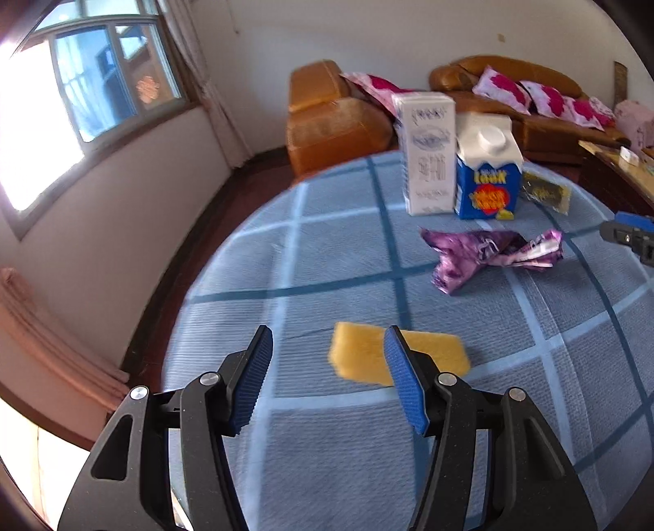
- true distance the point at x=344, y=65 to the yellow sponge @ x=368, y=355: 2498 millimeters
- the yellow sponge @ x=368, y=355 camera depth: 135 millimeters
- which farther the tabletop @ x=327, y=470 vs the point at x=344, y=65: The point at x=344, y=65
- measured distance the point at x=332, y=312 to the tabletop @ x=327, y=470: 123 millimeters
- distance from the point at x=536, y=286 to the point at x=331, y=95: 1157 millimeters
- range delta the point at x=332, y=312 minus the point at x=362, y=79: -797 millimeters
